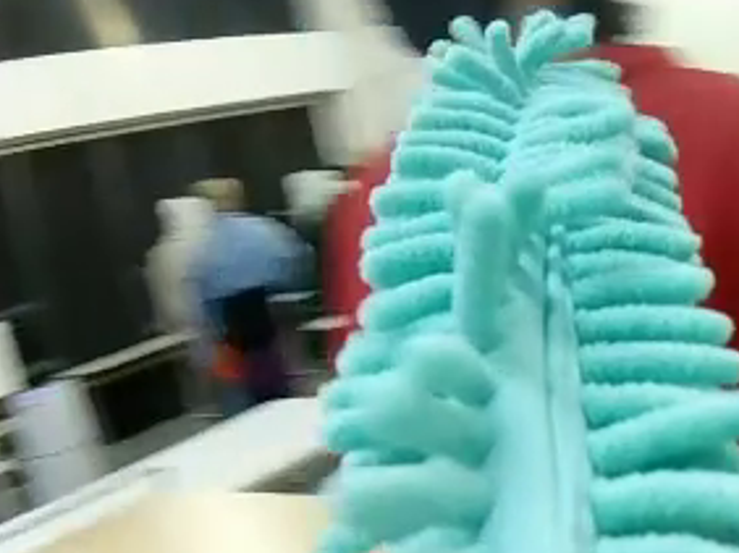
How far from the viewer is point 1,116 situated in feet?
20.069

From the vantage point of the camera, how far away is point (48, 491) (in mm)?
5366

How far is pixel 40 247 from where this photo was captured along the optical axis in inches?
246.50

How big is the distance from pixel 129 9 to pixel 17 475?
3.271m

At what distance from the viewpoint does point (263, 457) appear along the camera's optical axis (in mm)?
2195

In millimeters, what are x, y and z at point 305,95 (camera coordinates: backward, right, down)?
(-7057, -504, -1359)

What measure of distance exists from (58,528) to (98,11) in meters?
5.093

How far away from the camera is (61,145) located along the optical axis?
6.299 metres

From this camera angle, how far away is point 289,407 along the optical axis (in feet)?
8.815

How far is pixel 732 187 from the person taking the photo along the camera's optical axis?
0.630 metres

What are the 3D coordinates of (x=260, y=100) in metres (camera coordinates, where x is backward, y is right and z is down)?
(-6.913, -0.825, -1.293)

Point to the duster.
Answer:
(543, 418)

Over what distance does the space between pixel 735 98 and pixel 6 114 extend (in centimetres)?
621.1

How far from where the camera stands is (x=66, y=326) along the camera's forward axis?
635.1cm
